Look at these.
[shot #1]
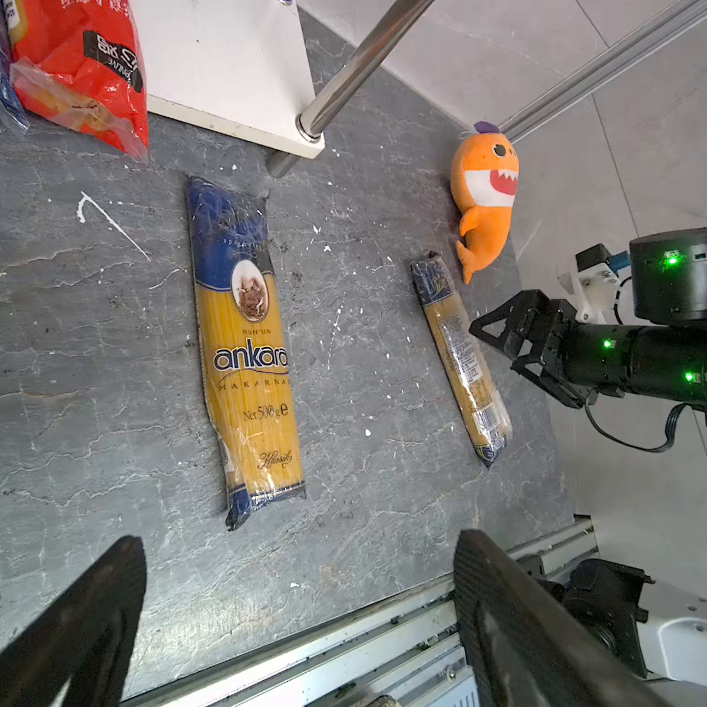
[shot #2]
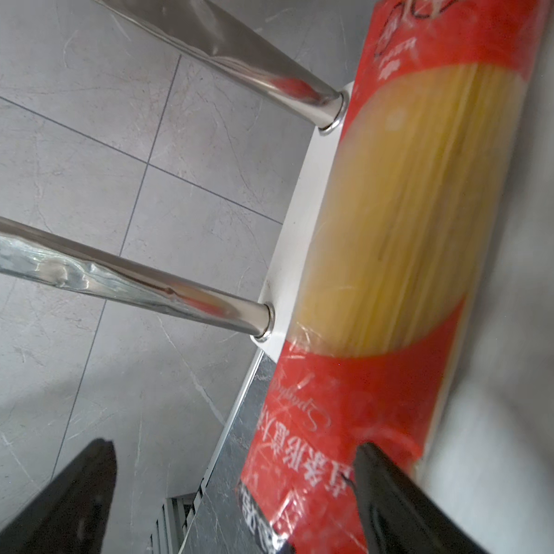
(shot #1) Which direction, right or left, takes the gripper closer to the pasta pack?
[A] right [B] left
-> B
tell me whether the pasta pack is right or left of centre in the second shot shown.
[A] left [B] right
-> B
